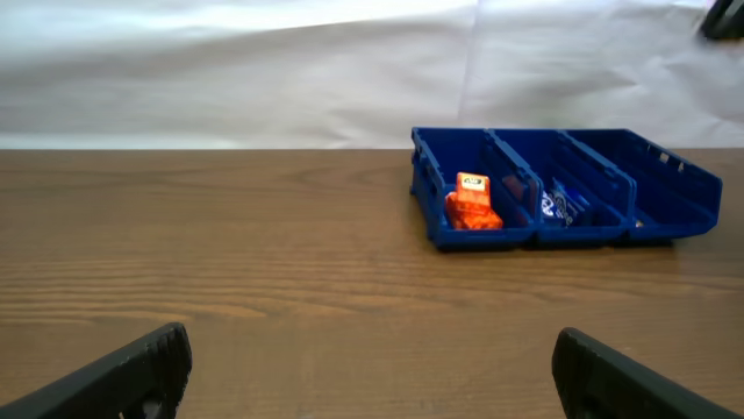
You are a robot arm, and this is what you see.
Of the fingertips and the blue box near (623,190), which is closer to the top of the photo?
the blue box near (623,190)
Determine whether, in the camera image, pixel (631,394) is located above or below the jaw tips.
below
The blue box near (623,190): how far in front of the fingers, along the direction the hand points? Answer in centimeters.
29.4 cm
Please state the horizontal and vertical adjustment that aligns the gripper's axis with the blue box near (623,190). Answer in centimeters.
right: 24.5 cm and down: 7.7 cm
